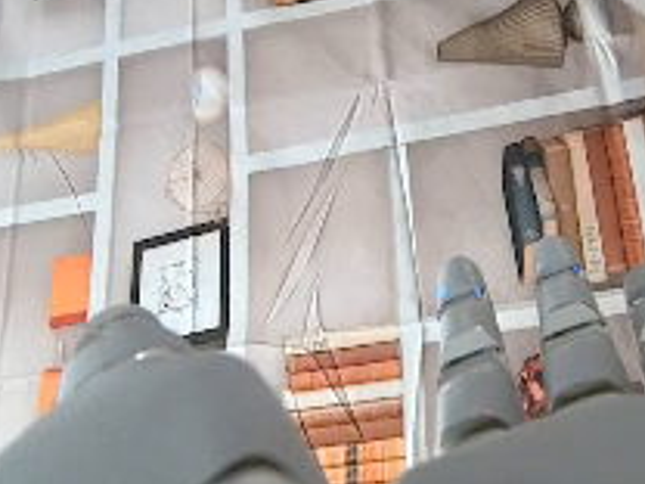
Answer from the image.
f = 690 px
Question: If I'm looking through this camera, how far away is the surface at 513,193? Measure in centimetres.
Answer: about 57.7 cm

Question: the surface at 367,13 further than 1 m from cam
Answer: nope

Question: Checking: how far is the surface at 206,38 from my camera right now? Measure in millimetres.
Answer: about 750 mm

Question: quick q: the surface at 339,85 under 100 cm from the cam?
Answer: yep

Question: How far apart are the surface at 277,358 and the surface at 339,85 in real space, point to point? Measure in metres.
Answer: about 0.245 m

